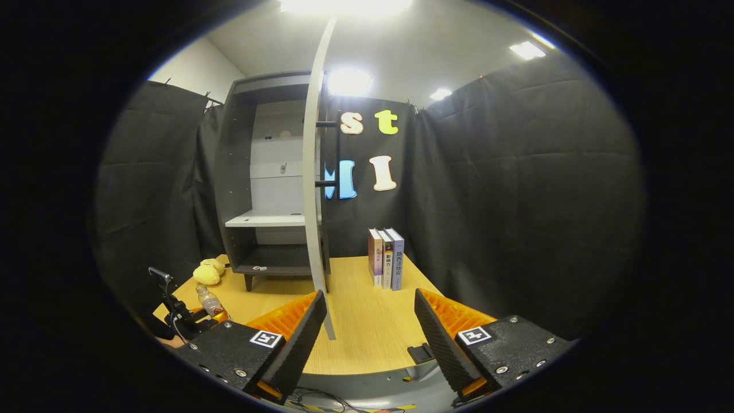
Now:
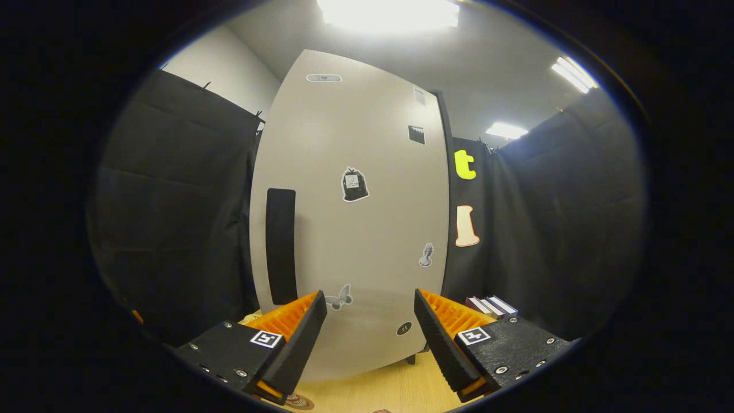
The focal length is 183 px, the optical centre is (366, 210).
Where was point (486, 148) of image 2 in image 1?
[413, 109]
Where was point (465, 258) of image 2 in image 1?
[384, 201]
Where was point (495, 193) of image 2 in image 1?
[415, 145]
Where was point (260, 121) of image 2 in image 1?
[209, 100]
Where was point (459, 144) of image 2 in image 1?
[386, 105]
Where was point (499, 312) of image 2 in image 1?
[388, 240]
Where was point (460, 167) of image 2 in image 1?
[382, 124]
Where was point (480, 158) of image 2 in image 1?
[405, 117]
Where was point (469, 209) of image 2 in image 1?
[388, 159]
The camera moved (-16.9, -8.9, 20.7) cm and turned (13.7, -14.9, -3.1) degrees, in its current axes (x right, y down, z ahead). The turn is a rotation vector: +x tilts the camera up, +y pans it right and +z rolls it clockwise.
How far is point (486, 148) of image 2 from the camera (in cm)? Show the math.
Same point in image 1: (413, 109)
Lens distortion: too large to triangulate
Depth ≈ 124.3 cm
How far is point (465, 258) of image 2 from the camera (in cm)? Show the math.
Same point in image 1: (384, 201)
Lens distortion: too large to triangulate
Depth ≈ 97.5 cm
